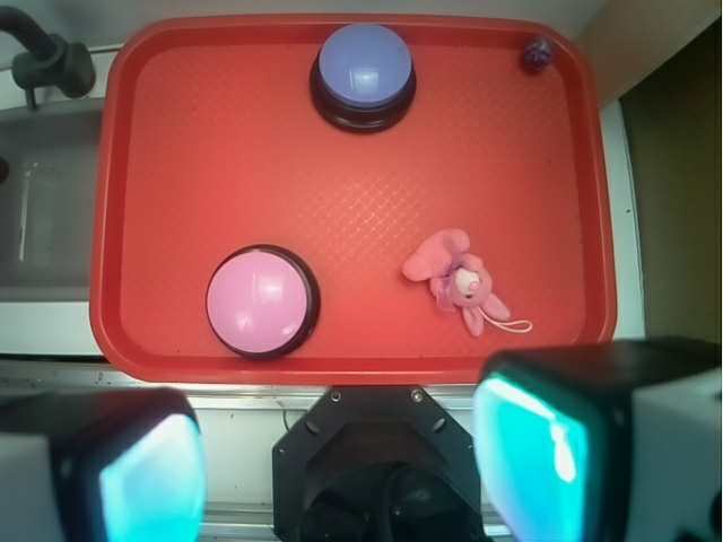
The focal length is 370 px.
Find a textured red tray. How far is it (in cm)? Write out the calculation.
Position in the image: (171, 147)
Opposite edges: (96, 199), (607, 199)
Apparent span = 607 - 96 = 511 px
Real span: about 41.0 cm
Depth = focal length * real span / apparent span = 370 * 41.0 / 511 = 29.7 cm
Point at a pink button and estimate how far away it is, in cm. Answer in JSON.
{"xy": [262, 300], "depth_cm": 25.8}
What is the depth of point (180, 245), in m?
0.29
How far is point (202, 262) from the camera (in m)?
0.29
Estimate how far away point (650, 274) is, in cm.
29.5
